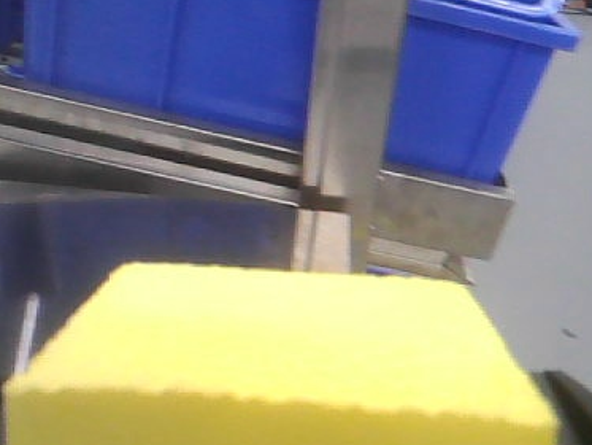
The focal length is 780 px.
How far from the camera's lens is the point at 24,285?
1.681ft

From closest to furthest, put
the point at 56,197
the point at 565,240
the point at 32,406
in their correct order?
the point at 32,406 → the point at 56,197 → the point at 565,240

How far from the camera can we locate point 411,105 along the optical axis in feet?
2.27

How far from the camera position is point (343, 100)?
0.61 metres

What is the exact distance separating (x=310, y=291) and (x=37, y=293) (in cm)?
43.7

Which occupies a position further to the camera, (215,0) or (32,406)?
(215,0)

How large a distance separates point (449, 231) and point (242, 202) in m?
0.20

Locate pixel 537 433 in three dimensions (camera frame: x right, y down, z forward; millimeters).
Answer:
(23, 20, 75)

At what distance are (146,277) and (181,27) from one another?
0.59 meters

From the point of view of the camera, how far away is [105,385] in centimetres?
7.4

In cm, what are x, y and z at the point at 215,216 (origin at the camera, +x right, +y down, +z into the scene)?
(-6.4, -0.4, 62.0)

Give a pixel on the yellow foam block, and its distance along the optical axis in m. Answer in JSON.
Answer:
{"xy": [278, 431], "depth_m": 0.074}

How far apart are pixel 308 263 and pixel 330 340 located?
0.48 m

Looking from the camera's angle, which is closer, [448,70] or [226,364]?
[226,364]

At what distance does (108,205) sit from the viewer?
61.9 cm

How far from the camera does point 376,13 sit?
58.2cm

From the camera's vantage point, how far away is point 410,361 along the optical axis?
85 millimetres

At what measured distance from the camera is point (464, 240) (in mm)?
718
